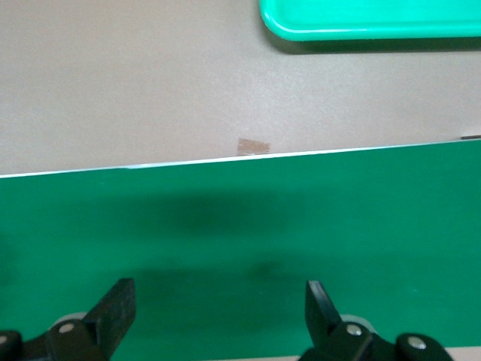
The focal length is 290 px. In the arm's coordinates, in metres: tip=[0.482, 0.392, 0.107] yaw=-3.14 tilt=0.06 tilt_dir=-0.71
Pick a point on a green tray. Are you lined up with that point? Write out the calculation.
Green tray: pixel (297, 20)
Going straight down, the gripper lands at: (229, 260)
Error right in the image ≈ 0.057 m
Error up in the image ≈ 0.192 m
Image right, in the arm's axes = (cos(yaw), sin(yaw)) = (cos(-3.14), sin(-3.14)) = (-1.000, -0.002)
Image up, in the arm's axes = (-sin(yaw), cos(yaw)) = (0.002, -1.000)
Move = error right * image right + error up * image up = 0.057 * (-1.000, -0.002) + 0.192 * (0.002, -1.000) = (-0.057, -0.192) m
Target = tip + move = (0.482, 0.392) + (-0.057, -0.192) = (0.425, 0.200) m
Length of the move = sqrt((-0.057)^2 + (-0.192)^2) = 0.200 m
Lined up (within 0.02 m)? 0.200 >= 0.02, so no
